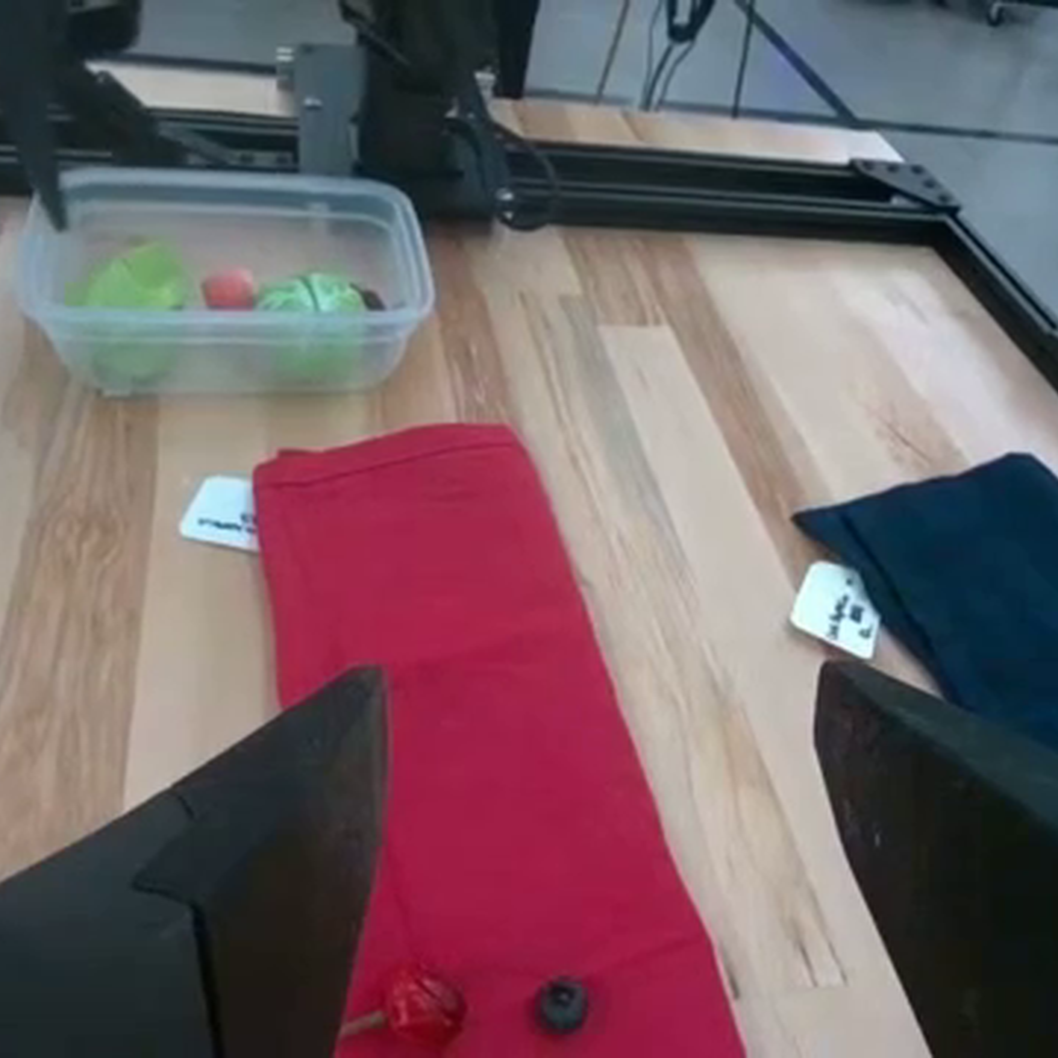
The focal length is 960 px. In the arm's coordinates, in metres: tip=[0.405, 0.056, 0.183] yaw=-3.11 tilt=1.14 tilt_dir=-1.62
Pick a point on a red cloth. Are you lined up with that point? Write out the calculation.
Red cloth: at (415, 562)
Spot straight below the gripper: below the picture
Offset right in the picture ≈ -0.016 m
Offset up in the picture ≈ 0.188 m
Picture right, in the arm's axes = (cos(yaw), sin(yaw)) = (cos(-3.11), sin(-3.11)) = (-1.000, -0.032)
Picture up, in the arm's axes = (-sin(yaw), cos(yaw)) = (0.032, -1.000)
Move = offset right × picture right + offset up × picture up = -0.016 × (-1.000, -0.032) + 0.188 × (0.032, -1.000) = (0.022, -0.187) m
Target = tip + move = (0.405, 0.056) + (0.022, -0.187) = (0.427, -0.131) m
Length of the move = √(0.022² + (-0.187)²) = 0.188 m
Lined up (within 0.02 m)? 0.188 ≥ 0.02, so no
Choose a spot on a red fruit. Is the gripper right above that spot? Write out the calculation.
Red fruit: at (227, 289)
Spot straight below the gripper: below the picture
Offset right in the picture ≈ -0.117 m
Offset up in the picture ≈ 0.325 m
Picture right, in the arm's axes = (cos(yaw), sin(yaw)) = (cos(-3.11), sin(-3.11)) = (-1.000, -0.032)
Picture up, in the arm's axes = (-sin(yaw), cos(yaw)) = (0.032, -1.000)
Move = offset right × picture right + offset up × picture up = -0.117 × (-1.000, -0.032) + 0.325 × (0.032, -1.000) = (0.127, -0.321) m
Target = tip + move = (0.405, 0.056) + (0.127, -0.321) = (0.532, -0.265) m
Length of the move = √(0.127² + (-0.321)²) = 0.345 m
Lined up (within 0.02 m)? 0.345 ≥ 0.02, so no
